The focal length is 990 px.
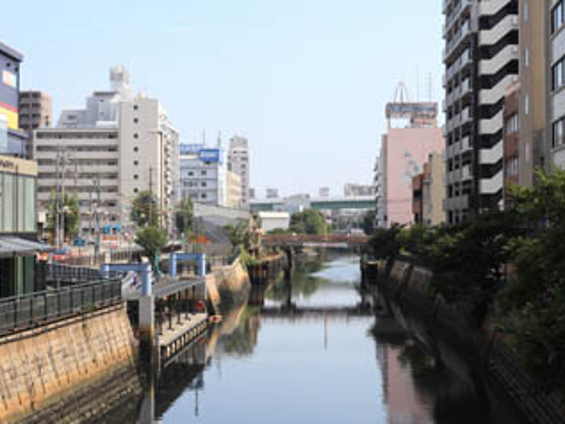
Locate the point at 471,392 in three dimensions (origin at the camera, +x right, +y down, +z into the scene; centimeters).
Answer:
(946, 905, 4920)

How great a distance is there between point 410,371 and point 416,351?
862cm

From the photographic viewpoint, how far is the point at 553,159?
6009 cm

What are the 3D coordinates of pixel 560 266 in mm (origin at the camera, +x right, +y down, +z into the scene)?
(7327, 1433, 25797)

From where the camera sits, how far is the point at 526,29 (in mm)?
69539

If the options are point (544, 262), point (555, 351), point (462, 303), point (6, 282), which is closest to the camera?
point (555, 351)

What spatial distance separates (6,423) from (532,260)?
17.3 m

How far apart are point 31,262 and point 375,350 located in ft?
96.1

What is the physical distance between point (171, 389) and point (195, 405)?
4.77m

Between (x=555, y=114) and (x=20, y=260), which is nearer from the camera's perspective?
(x=20, y=260)

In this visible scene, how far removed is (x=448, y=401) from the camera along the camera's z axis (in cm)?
4703

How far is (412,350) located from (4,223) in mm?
32869

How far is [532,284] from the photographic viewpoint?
95.2 feet

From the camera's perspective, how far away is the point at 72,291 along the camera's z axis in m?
42.1

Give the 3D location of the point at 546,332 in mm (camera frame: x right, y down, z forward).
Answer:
(6095, 2779, 22646)

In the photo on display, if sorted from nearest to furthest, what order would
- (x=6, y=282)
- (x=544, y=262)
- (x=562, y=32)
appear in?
(x=544, y=262)
(x=6, y=282)
(x=562, y=32)

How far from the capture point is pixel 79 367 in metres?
40.7

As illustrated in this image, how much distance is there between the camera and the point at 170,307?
7338 cm

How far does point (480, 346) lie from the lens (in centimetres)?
6086

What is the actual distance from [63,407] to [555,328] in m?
21.0

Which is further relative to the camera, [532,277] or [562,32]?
[562,32]

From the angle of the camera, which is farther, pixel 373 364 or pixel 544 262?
pixel 373 364

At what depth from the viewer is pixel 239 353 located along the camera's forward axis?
66.5 m
